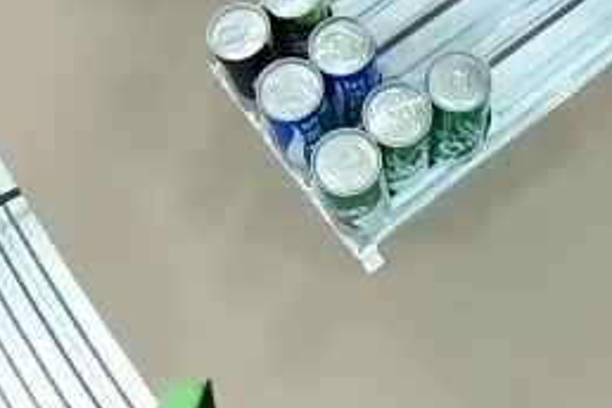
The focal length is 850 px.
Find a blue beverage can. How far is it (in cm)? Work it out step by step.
Location: (288, 88)
Opposite edges: (270, 124), (326, 99)
Span in the image = √((326 − 270)² + (124 − 99)²) = 61 px
Real span ≈ 4.6 cm
Depth = focal length × real span / span in the image = 850 × 4.6 / 61 = 64.1 cm
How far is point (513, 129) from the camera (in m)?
0.768
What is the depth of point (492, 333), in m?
0.717
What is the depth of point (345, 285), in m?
0.732
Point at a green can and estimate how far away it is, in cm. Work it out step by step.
Location: (347, 160)
Opposite edges: (317, 187), (382, 174)
Span in the image = √((382 − 317)² + (187 − 174)²) = 66 px
Real span ≈ 4.8 cm
Depth = focal length × real span / span in the image = 850 × 4.8 / 66 = 61.8 cm
